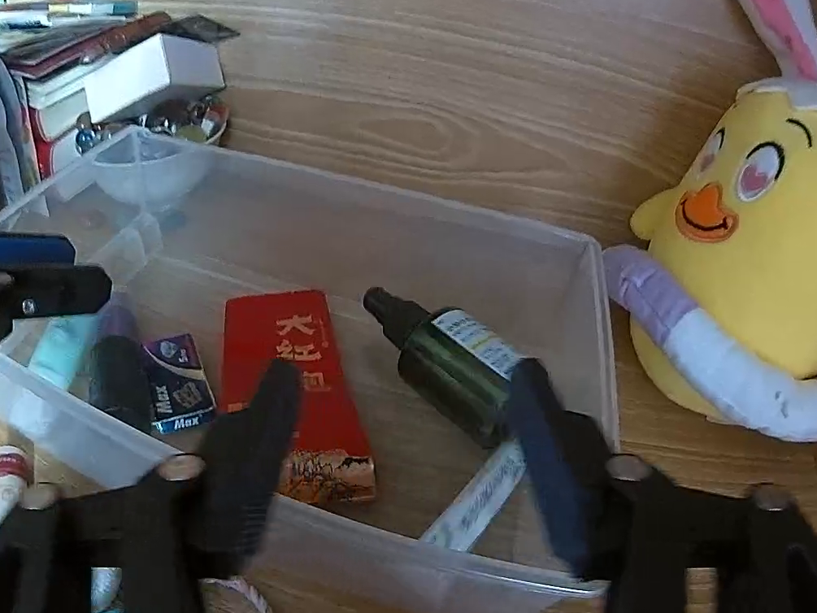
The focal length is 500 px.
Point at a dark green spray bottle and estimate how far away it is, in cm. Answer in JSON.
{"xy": [457, 363], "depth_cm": 20.2}
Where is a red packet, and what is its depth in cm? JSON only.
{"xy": [330, 462], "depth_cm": 16.2}
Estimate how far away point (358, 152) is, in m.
0.343
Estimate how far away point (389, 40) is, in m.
0.298
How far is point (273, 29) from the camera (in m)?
0.309
